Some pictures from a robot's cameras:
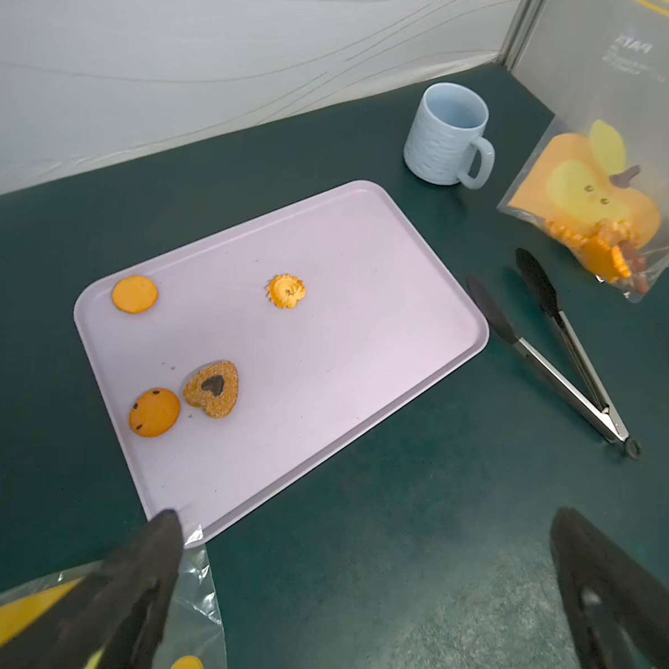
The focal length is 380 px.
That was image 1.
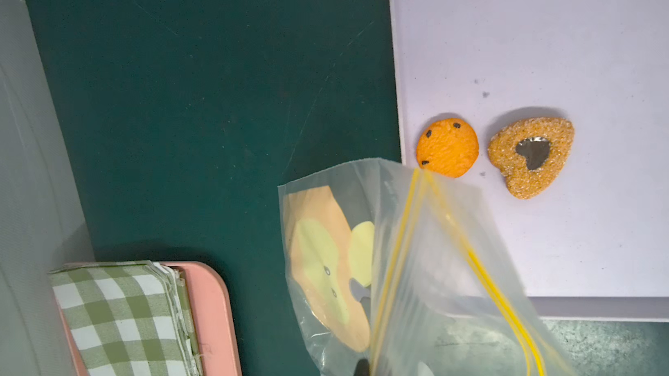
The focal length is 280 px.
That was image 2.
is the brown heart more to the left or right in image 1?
left
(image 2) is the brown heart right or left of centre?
right
